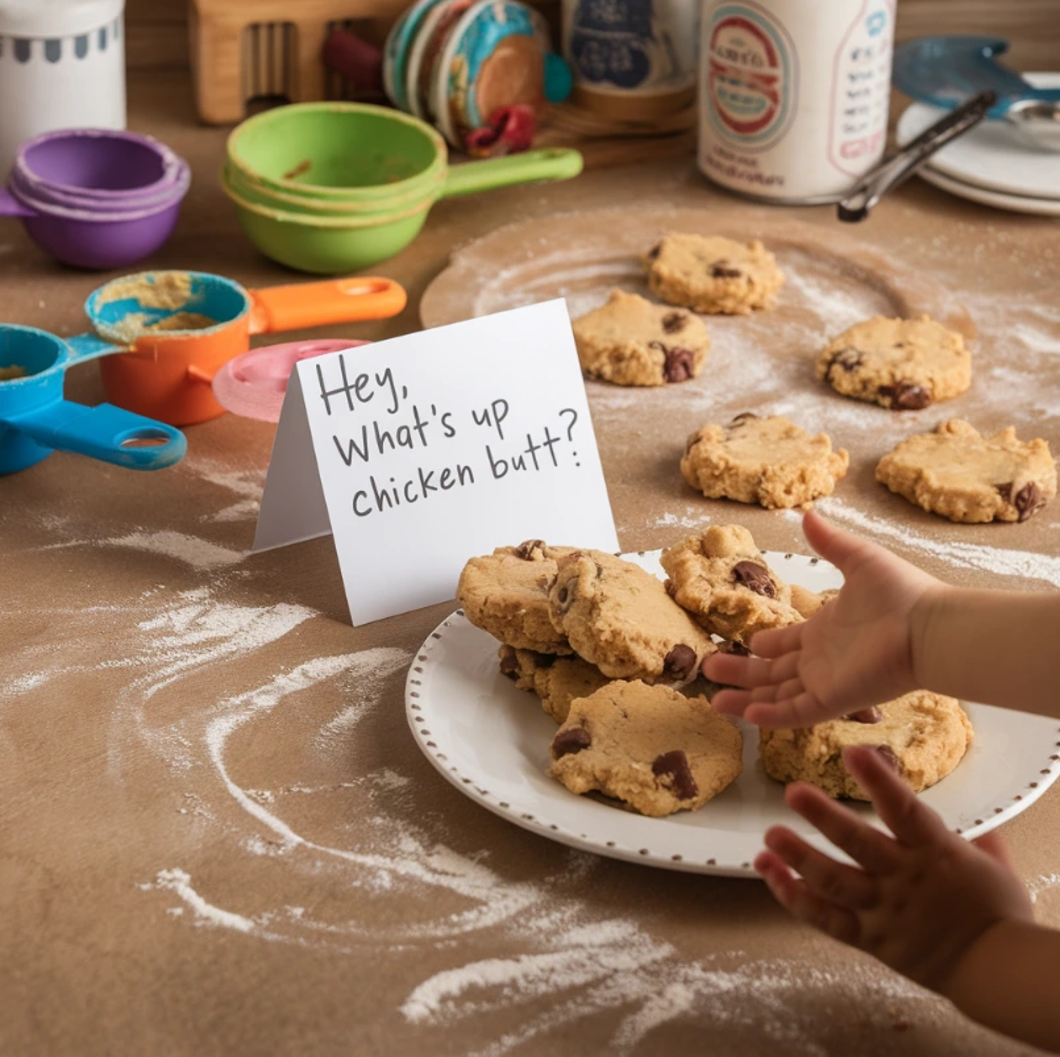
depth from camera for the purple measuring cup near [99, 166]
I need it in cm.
Approximately 105.3 cm.

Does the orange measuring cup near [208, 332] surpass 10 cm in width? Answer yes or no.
No

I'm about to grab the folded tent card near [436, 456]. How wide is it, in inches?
I'd put it at 3.9 in.

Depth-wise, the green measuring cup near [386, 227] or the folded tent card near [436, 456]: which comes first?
That's the folded tent card.

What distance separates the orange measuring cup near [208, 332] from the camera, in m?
Depth: 0.887 m.

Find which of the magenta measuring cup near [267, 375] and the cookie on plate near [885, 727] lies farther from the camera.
It would be the magenta measuring cup.

